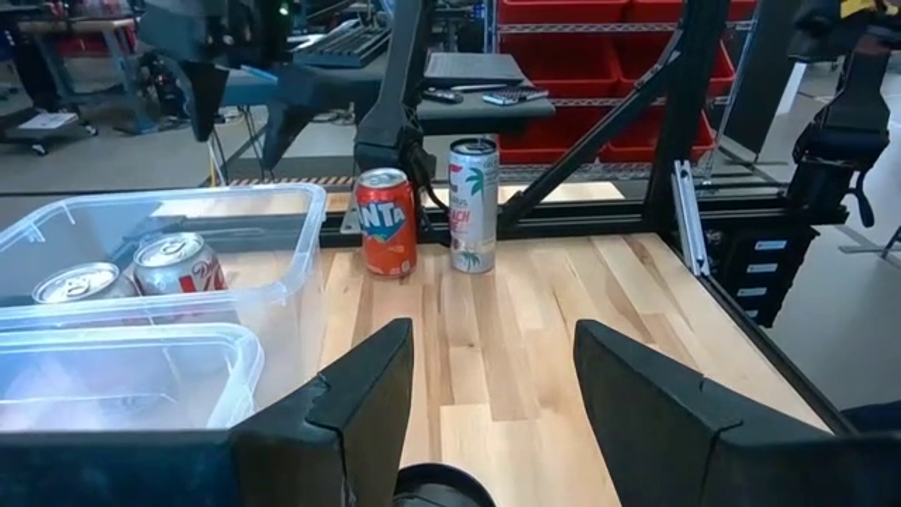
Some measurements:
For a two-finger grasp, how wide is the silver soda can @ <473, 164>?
54 mm.
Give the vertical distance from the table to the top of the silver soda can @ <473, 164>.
150 mm.
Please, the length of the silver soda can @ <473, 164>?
159 mm.
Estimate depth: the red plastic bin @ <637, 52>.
2382 mm.
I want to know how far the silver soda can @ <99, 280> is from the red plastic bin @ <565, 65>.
2447 mm.
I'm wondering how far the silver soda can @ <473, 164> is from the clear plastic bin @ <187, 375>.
337 mm.
